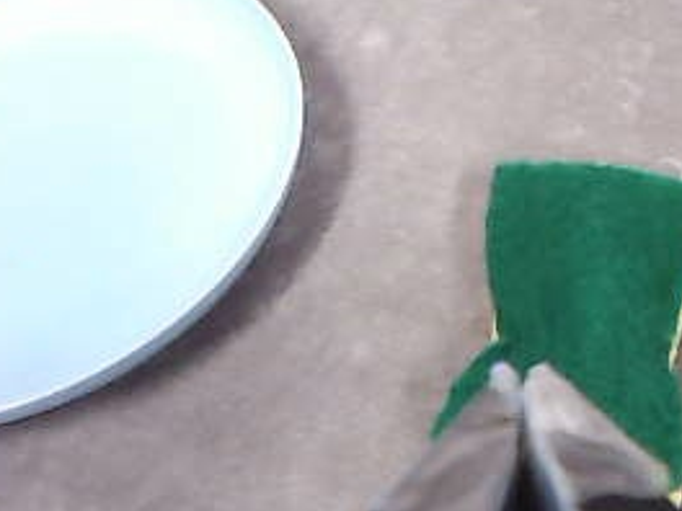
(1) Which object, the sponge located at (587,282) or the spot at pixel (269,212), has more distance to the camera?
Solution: The spot at pixel (269,212).
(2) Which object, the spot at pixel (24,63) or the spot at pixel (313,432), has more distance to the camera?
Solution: The spot at pixel (24,63).
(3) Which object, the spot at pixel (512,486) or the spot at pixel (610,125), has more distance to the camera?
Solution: The spot at pixel (610,125).
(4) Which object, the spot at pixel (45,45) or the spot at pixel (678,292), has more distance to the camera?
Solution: The spot at pixel (45,45).
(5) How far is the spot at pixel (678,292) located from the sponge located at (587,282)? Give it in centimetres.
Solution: 2.9 cm.
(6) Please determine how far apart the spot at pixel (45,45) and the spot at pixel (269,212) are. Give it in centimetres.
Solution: 14.2 cm.
